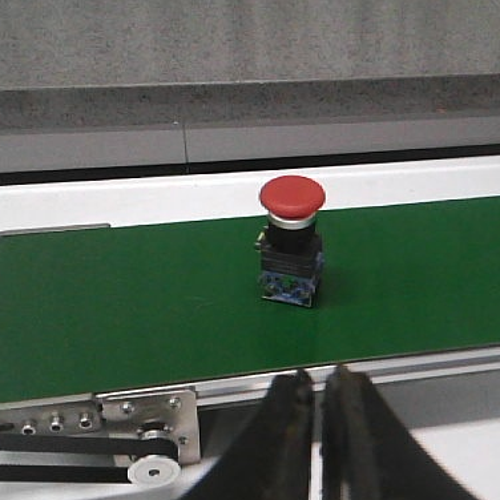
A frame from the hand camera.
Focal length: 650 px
Moving a pointer rightward across the image, is the red button near (290,196) reached after the green conveyor?
Yes

Measuring horizontal pixel position from the image's left edge, is the red button near (290,196) farther from that edge than the green conveyor?
Yes

